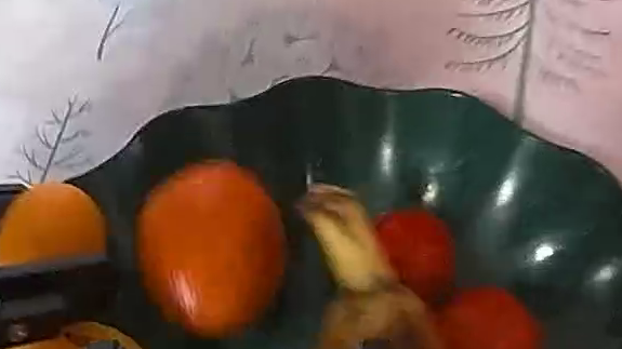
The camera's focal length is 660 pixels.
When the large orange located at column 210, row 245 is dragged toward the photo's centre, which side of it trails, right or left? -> Left.
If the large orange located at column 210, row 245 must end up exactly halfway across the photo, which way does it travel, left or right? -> Right.
